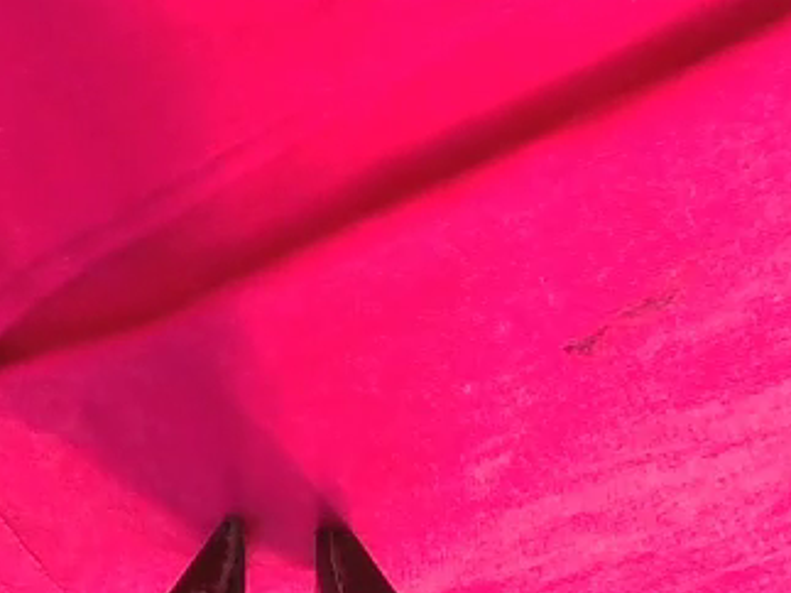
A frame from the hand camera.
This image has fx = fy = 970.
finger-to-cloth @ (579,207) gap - 7.1 cm
